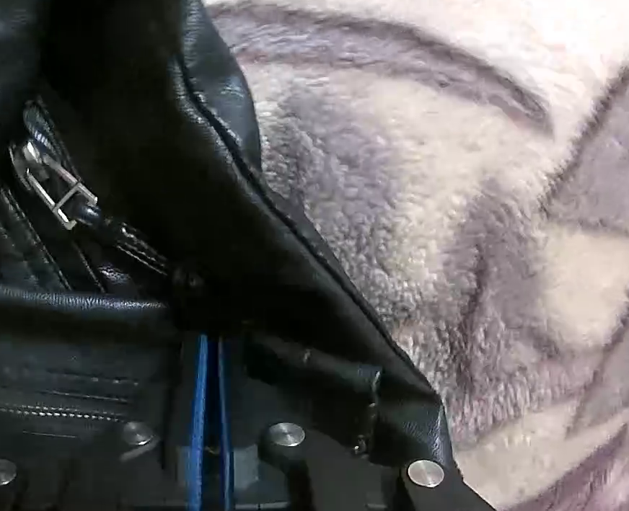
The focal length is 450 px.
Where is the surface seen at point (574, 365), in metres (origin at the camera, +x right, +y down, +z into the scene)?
(0.085, 0.035, 0.122)

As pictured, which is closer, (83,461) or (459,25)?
(83,461)

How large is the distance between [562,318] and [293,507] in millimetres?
97

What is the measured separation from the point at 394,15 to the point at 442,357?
0.297 ft

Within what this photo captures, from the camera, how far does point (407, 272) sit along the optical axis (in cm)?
11.1

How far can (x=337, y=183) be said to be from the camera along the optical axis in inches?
4.21

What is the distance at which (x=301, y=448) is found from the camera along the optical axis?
73 millimetres

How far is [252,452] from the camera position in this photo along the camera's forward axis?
73 mm

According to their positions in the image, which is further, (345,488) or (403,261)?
(403,261)

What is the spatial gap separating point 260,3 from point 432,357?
103 millimetres

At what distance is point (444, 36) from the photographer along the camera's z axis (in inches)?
4.11

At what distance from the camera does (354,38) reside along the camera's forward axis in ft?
0.342

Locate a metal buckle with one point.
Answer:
(53, 187)

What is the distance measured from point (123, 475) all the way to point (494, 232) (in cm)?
10.3

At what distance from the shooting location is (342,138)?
0.351 feet

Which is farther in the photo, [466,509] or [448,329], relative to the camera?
[448,329]

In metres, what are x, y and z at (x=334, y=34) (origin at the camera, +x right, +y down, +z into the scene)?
(0.007, -0.055, 0.104)

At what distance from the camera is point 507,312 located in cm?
11.6
